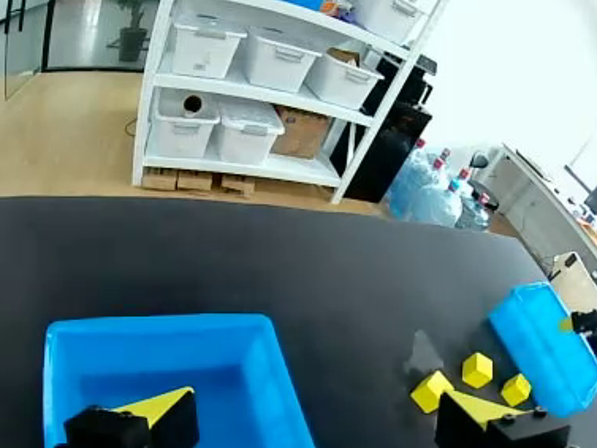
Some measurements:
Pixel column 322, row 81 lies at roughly 146 cm from the camera.
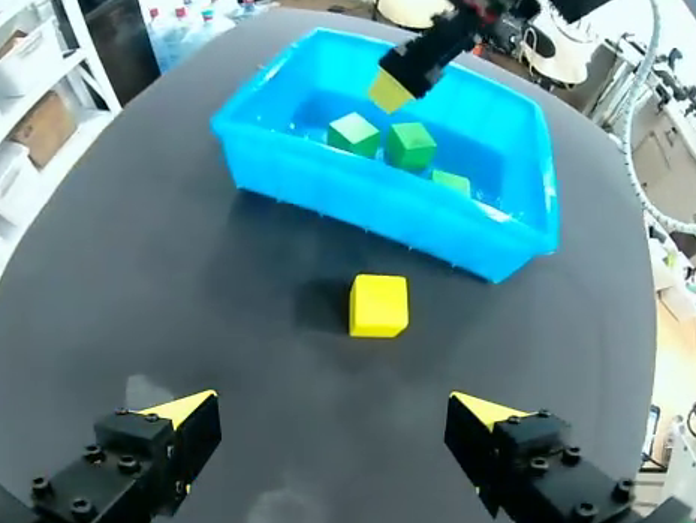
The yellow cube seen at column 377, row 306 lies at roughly 18 cm from the camera.
